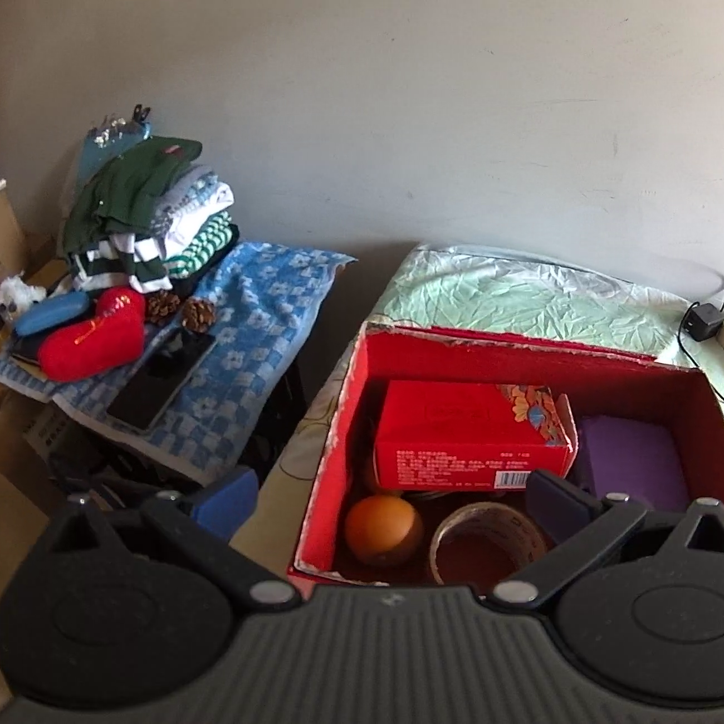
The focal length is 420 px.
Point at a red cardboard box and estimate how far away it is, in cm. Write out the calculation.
Location: (443, 436)
Edges: (376, 434), (571, 441)
Size in the image = √((571 - 376)² + (441 - 434)²) = 195 px
True size ≈ 13.0 cm
Distance from the camera = focal length × true size / size in the image = 420 × 13.0 / 195 = 28.0 cm
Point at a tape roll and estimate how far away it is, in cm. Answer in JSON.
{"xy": [499, 524], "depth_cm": 28.7}
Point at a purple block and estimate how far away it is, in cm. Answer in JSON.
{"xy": [622, 456], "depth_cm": 29.6}
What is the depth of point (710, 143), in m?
0.39
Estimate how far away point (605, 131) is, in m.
0.45
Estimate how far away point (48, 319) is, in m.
0.48
